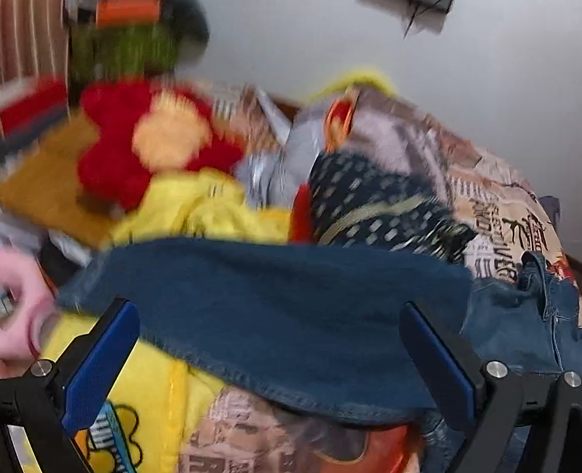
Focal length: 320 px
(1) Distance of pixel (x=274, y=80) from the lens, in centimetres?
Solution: About 140.6 cm.
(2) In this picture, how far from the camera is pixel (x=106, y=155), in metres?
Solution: About 0.365 m.
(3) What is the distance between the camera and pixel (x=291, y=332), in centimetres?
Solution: About 26.3 cm.
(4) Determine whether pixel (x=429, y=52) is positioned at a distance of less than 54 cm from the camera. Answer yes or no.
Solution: No.
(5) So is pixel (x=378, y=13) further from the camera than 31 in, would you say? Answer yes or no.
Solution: Yes.
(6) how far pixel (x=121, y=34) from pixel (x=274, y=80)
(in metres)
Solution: About 0.766 m.
